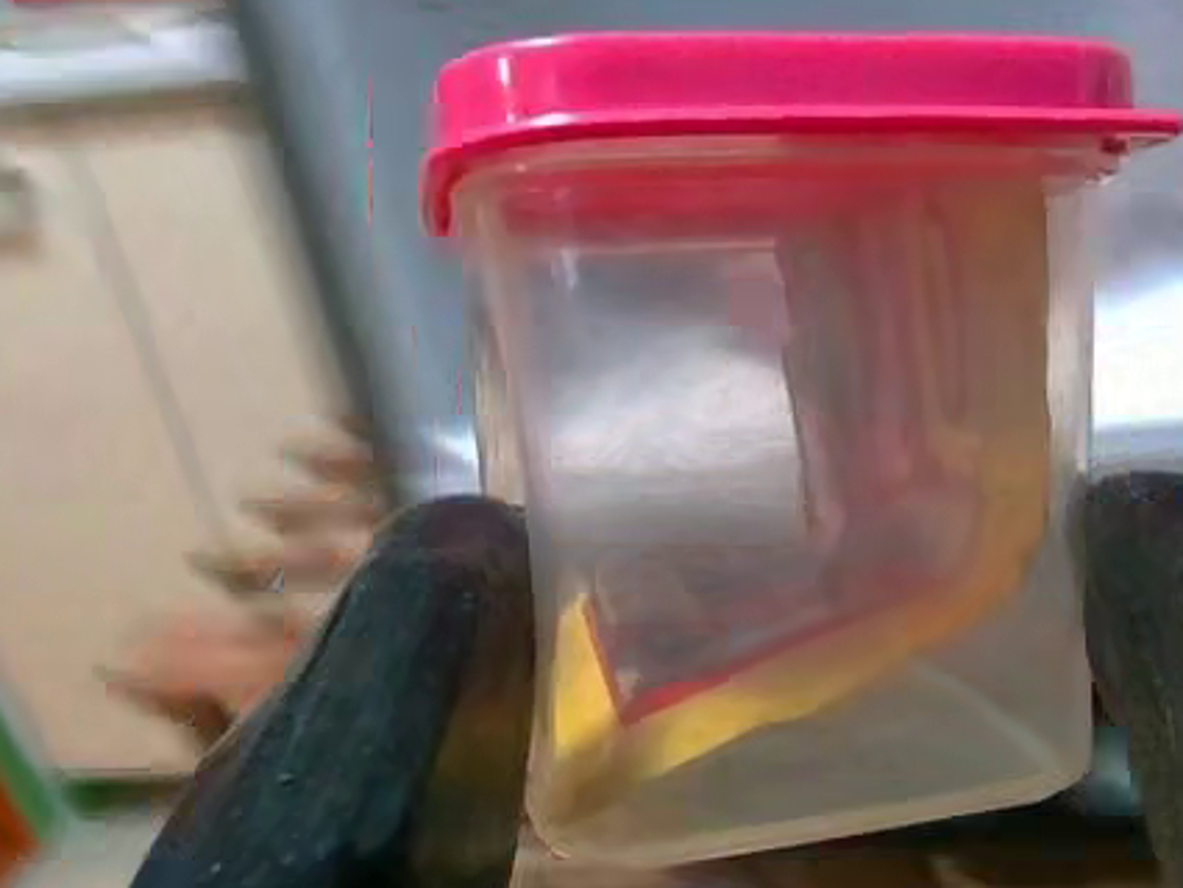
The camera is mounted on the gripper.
[INFO] object width the container (cm): 5.7
